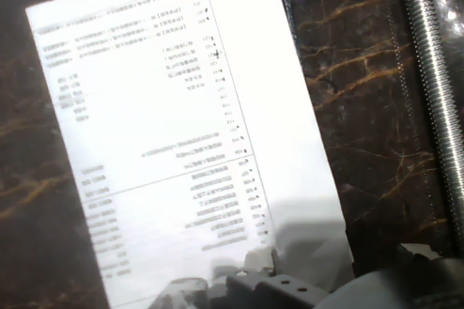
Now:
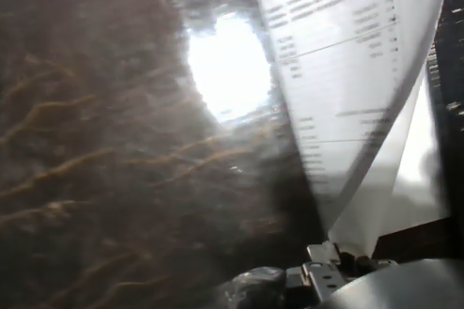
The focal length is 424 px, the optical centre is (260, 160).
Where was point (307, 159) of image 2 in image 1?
[93, 221]
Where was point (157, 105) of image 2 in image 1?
out of view
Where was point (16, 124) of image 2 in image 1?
out of view
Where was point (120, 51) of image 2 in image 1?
out of view
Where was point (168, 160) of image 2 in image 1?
out of view
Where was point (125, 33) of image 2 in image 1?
out of view
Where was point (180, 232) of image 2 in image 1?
out of view
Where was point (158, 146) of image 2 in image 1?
out of view
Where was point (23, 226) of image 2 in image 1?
out of view
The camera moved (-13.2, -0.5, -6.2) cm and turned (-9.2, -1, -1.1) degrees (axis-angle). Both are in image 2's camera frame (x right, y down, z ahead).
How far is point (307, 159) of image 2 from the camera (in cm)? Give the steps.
Match in image 1: (93, 221)
Lens distortion: small
With the camera's turn undone = (93, 221) rotated by (9.2, 1, 1.1) degrees = (103, 149)
Disparity in x = 103 - 307 = -204 px
Pixels from centre = 103 - 260 = -157 px
Depth = (focal length * move right - pixels from centre * move ahead) / disparity = (424 * (-13.2) - (-157) * (-6.2)) / (-204) = (-5596.8 - 973.4) / (-204) = -6570.2 / (-204) = 32.2 cm
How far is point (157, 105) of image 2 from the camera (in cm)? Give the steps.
Match in image 1: out of view, so can't triangulate
Depth by eye: about 32.2 cm
